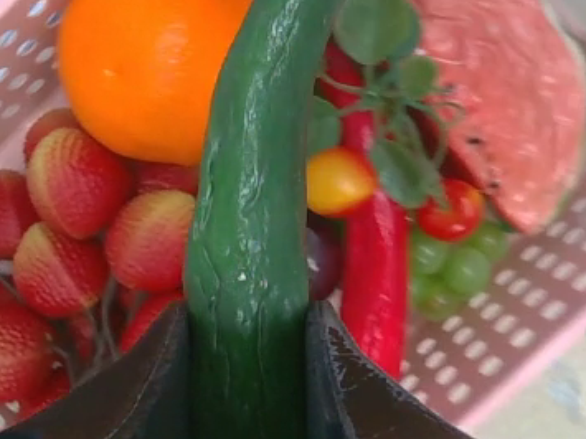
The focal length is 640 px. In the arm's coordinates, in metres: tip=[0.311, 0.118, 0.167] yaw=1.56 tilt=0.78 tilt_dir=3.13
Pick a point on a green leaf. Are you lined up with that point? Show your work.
Green leaf: at (373, 23)
Where the gripper would land, going straight down: (253, 314)
Offset right in the picture ≈ 0.037 m
Offset up in the picture ≈ 0.082 m
Picture right, in the arm's axes = (cos(yaw), sin(yaw)) = (cos(1.56), sin(1.56)) = (0.011, 1.000)
Picture up, in the arm's axes = (-sin(yaw), cos(yaw)) = (-1.000, 0.011)
Move = offset right × picture right + offset up × picture up = 0.037 × (0.011, 1.000) + 0.082 × (-1.000, 0.011) = (-0.082, 0.038) m
New position = tip + move = (0.311, 0.118) + (-0.082, 0.038) = (0.229, 0.156) m
Distance to move = √((-0.082)² + 0.038²) = 0.090 m
Lined up (within 0.02 m)? 0.090 ≥ 0.02, so no
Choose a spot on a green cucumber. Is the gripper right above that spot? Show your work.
Green cucumber: at (245, 259)
Where the gripper would land, going straight down: (253, 314)
Offset right in the picture ≈ 0.000 m
Offset up in the picture ≈ 0.016 m
Picture right, in the arm's axes = (cos(yaw), sin(yaw)) = (cos(1.56), sin(1.56)) = (0.011, 1.000)
Picture up, in the arm's axes = (-sin(yaw), cos(yaw)) = (-1.000, 0.011)
Move = offset right × picture right + offset up × picture up = 0.000 × (0.011, 1.000) + 0.016 × (-1.000, 0.011) = (-0.016, 0.000) m
New position = tip + move = (0.311, 0.118) + (-0.016, 0.000) = (0.295, 0.118) m
Distance to move = √((-0.016)² + 0.000²) = 0.016 m
Lined up (within 0.02 m)? 0.016 < 0.02, so yes
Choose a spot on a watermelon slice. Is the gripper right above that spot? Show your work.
Watermelon slice: at (514, 70)
Where the gripper would land, going straight down: (253, 314)
Offset right in the picture ≈ 0.091 m
Offset up in the picture ≈ 0.071 m
Picture right, in the arm's axes = (cos(yaw), sin(yaw)) = (cos(1.56), sin(1.56)) = (0.011, 1.000)
Picture up, in the arm's axes = (-sin(yaw), cos(yaw)) = (-1.000, 0.011)
Move = offset right × picture right + offset up × picture up = 0.091 × (0.011, 1.000) + 0.071 × (-1.000, 0.011) = (-0.070, 0.092) m
New position = tip + move = (0.311, 0.118) + (-0.070, 0.092) = (0.241, 0.210) m
Distance to move = √((-0.070)² + 0.092²) = 0.116 m
Lined up (within 0.02 m)? 0.116 ≥ 0.02, so no
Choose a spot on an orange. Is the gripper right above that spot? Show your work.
Orange: at (151, 27)
Where the gripper would land, going straight down: (253, 314)
Offset right in the picture ≈ -0.034 m
Offset up in the picture ≈ 0.078 m
Picture right, in the arm's axes = (cos(yaw), sin(yaw)) = (cos(1.56), sin(1.56)) = (0.011, 1.000)
Picture up, in the arm's axes = (-sin(yaw), cos(yaw)) = (-1.000, 0.011)
Move = offset right × picture right + offset up × picture up = -0.034 × (0.011, 1.000) + 0.078 × (-1.000, 0.011) = (-0.078, -0.033) m
New position = tip + move = (0.311, 0.118) + (-0.078, -0.033) = (0.233, 0.085) m
Distance to move = √((-0.078)² + (-0.033)²) = 0.085 m
Lined up (within 0.02 m)? 0.085 ≥ 0.02, so no
